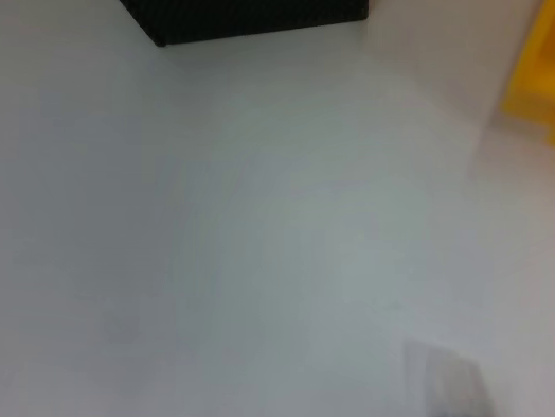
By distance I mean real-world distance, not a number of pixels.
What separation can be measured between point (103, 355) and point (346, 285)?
0.264 ft

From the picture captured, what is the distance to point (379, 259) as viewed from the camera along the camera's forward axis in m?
0.200

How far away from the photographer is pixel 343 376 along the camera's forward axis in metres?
0.196

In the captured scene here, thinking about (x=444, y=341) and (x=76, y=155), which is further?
(x=76, y=155)

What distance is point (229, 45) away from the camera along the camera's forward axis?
0.217 m

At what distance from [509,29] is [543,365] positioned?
0.346ft

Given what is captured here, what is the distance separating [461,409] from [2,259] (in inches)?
6.05

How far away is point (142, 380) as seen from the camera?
0.668ft

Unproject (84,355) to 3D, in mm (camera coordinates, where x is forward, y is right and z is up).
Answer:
(207, -61, -47)

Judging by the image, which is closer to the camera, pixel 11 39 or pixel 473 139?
pixel 473 139

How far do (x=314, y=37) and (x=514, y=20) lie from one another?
6.4cm

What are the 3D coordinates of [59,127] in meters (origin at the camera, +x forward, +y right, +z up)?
(0.221, -0.073, 0.027)

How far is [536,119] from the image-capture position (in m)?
0.161

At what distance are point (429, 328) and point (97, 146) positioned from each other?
0.123 m

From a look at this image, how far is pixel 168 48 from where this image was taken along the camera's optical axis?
0.219 m

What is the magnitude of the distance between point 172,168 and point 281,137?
38 millimetres

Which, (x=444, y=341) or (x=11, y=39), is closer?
(x=444, y=341)

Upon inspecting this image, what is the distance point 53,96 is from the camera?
22.3 cm

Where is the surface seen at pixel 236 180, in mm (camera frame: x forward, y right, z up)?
(210, -13, 9)

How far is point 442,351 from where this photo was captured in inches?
7.59

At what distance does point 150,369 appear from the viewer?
0.204m
